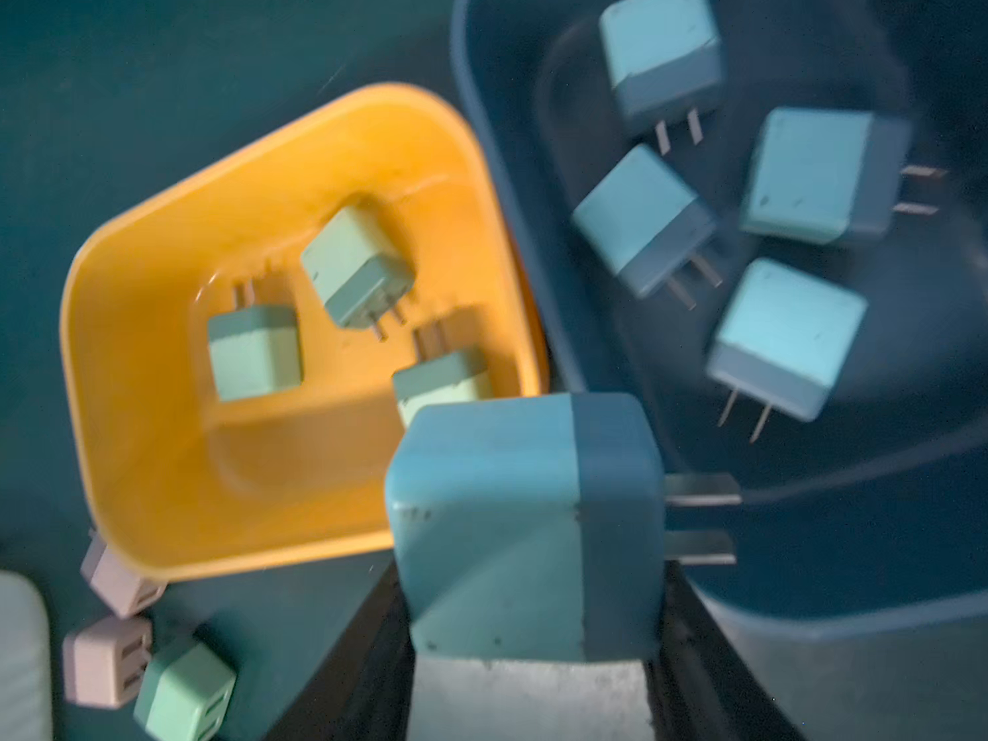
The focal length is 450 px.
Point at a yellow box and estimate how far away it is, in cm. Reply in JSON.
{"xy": [244, 484], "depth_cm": 27.0}
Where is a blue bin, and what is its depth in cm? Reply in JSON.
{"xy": [959, 494], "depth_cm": 15.4}
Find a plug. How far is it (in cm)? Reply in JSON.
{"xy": [663, 48], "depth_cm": 17.6}
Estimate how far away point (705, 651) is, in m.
0.07
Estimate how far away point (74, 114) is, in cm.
32.5
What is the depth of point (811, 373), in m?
0.16
